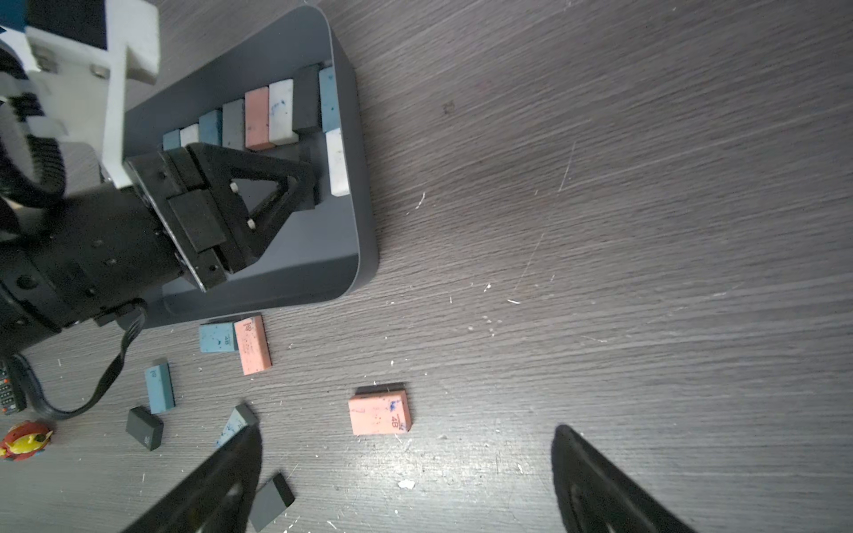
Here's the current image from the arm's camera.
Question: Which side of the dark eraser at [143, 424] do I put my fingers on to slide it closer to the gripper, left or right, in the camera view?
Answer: Left.

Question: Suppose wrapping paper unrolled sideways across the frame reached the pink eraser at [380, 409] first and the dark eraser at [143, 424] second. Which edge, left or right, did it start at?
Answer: Right.

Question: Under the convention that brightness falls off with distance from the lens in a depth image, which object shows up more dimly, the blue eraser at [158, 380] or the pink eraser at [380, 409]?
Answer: The blue eraser.

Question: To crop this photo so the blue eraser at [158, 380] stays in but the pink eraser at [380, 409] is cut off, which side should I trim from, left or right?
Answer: Right.

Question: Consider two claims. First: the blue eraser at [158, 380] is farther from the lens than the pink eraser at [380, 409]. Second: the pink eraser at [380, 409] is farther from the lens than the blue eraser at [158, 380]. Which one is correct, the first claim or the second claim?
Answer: The first claim.

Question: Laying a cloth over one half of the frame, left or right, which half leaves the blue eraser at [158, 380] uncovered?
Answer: Right.

